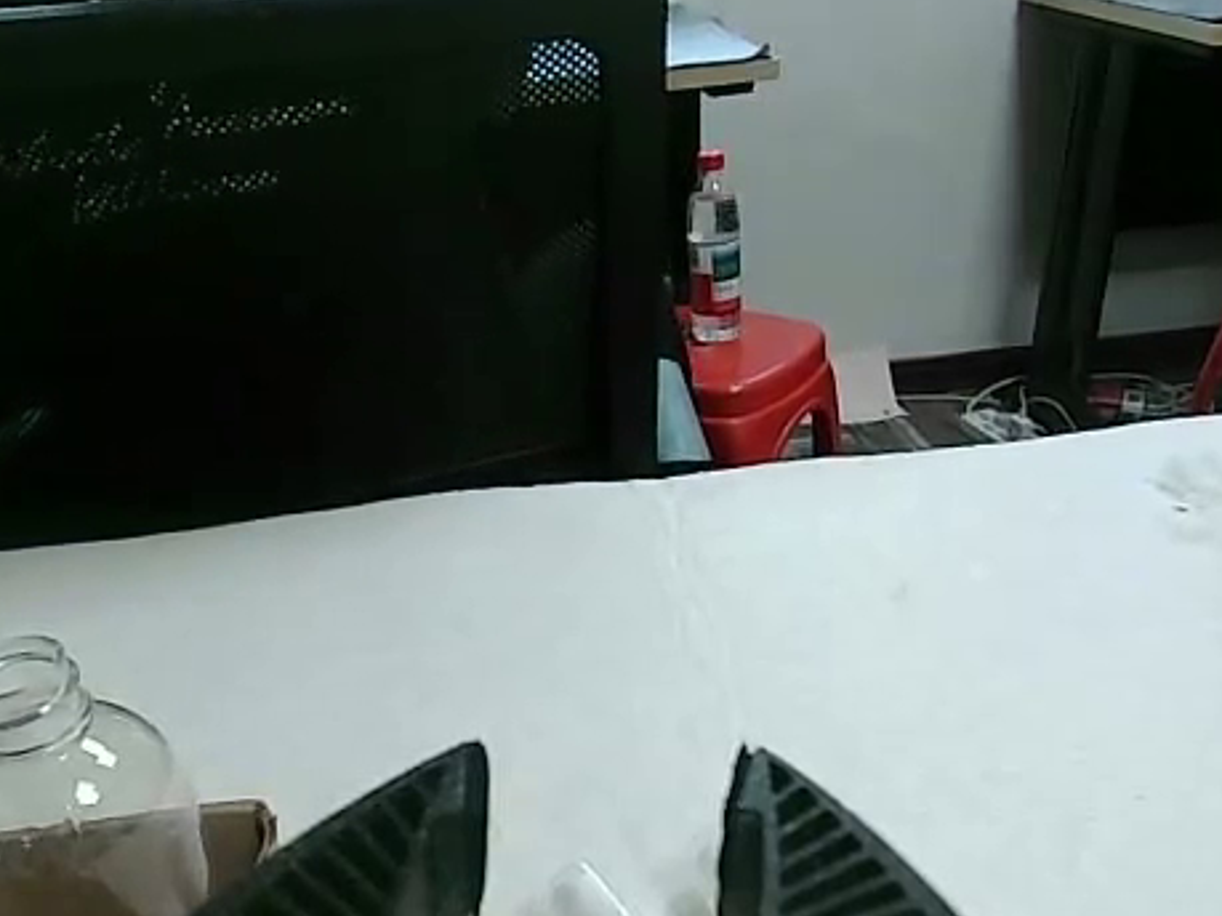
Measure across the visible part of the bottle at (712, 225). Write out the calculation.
Actual size ≈ 20.7 cm
Edge pixels: (711, 150), (716, 341)
Apparent size = √((716 − 711)² + (341 − 150)²) = 191 px
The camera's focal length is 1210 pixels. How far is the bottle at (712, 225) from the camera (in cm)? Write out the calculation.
Depth = focal length × actual size ÷ apparent size = 1210 × 20.7 ÷ 191 = 131.1 cm
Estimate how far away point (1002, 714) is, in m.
0.33
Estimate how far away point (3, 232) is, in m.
0.53
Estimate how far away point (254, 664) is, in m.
0.39
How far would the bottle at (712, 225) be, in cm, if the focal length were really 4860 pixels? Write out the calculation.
Depth = focal length × actual size ÷ apparent size = 4860 × 20.7 ÷ 191 = 526.7 cm
